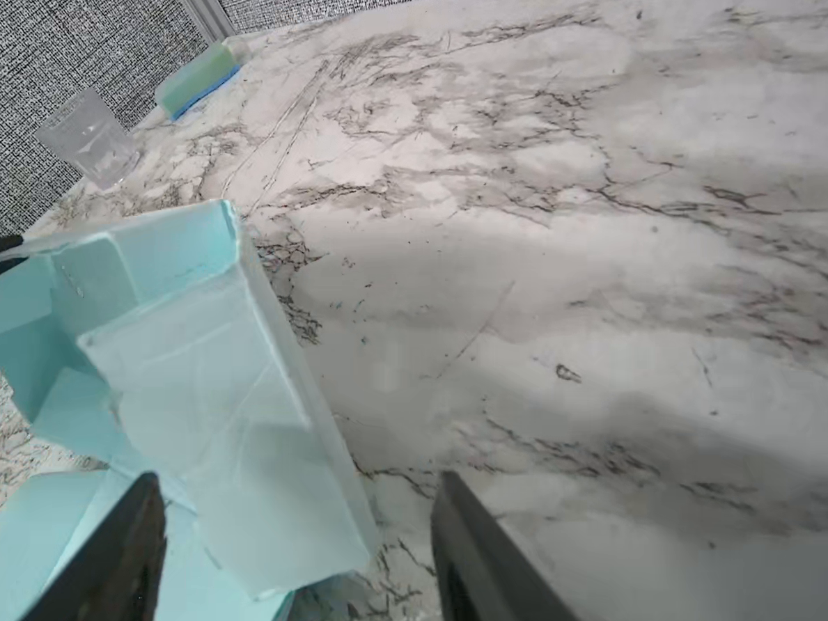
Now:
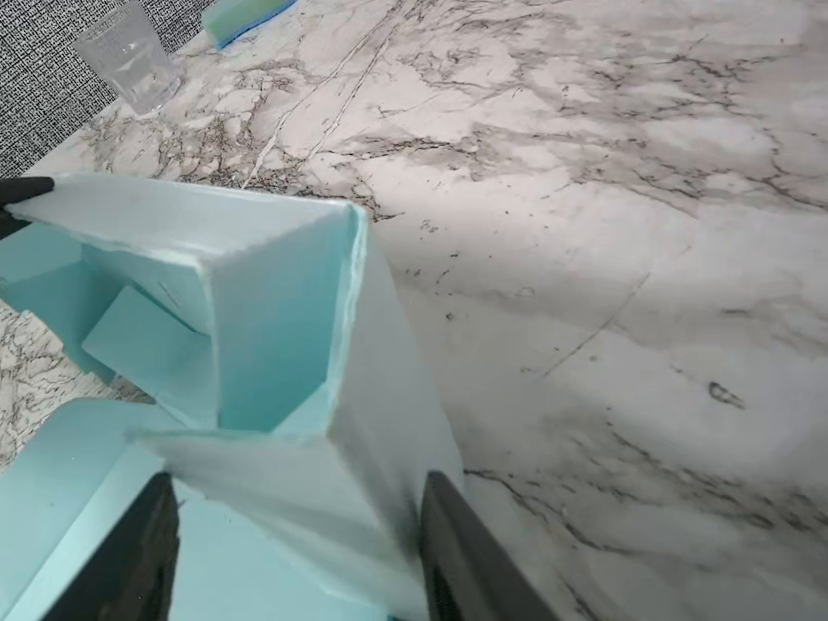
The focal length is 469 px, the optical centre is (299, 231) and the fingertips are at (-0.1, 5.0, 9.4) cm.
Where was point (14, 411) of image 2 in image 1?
out of view
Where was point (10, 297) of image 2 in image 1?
out of view
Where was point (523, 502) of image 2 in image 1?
[419, 489]
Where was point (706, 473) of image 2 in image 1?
[553, 440]
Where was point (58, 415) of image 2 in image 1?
[29, 487]
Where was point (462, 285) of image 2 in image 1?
[374, 311]
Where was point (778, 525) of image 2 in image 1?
[602, 473]
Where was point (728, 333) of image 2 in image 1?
[571, 321]
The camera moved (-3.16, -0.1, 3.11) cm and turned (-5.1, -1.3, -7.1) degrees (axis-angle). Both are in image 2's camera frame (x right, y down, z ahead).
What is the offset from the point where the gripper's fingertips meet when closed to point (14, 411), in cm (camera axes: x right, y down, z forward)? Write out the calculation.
Same point in image 1: out of view, so can't triangulate
Estimated depth ~ 28.5 cm
Right of the camera ~ -17.3 cm
Down from the camera ~ 10.2 cm
From the fingertips = (right, down, depth) - fingertips = (-17.3, 10.2, 28.5) - (-0.1, 5.0, 9.4) = (-17.2, 5.2, 19.1) cm
Between the fingers? no
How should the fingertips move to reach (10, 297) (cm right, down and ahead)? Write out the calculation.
Same point in image 1: out of view, so can't triangulate
Estimated depth ~ 21.4 cm
Right of the camera ~ -13.2 cm
Down from the camera ~ 2.8 cm
From the fingertips = (right, down, depth) - fingertips = (-13.2, 2.8, 21.4) - (-0.1, 5.0, 9.4) = (-13.1, -2.2, 12.0) cm
Between the fingers? no
